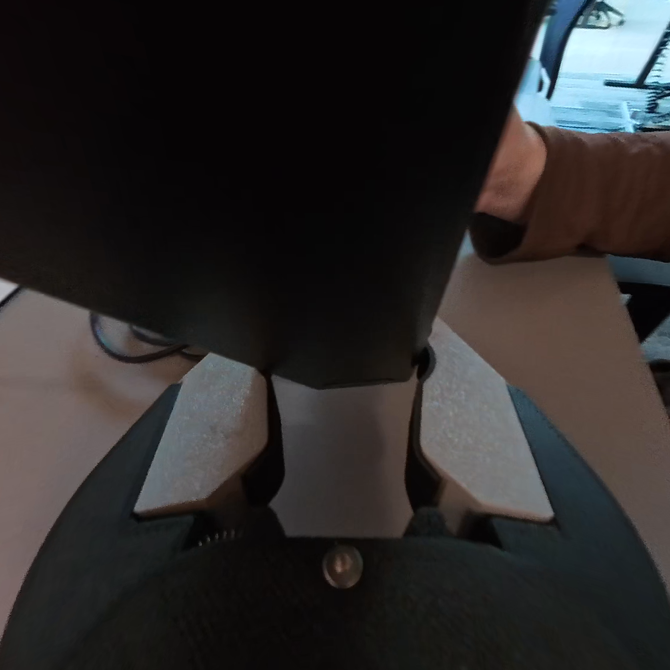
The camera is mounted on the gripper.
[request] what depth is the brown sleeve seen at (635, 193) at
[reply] approximately 23.2 centimeters
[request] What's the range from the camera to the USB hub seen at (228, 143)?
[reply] approximately 3.9 centimeters
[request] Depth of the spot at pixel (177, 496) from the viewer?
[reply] approximately 6.4 centimeters
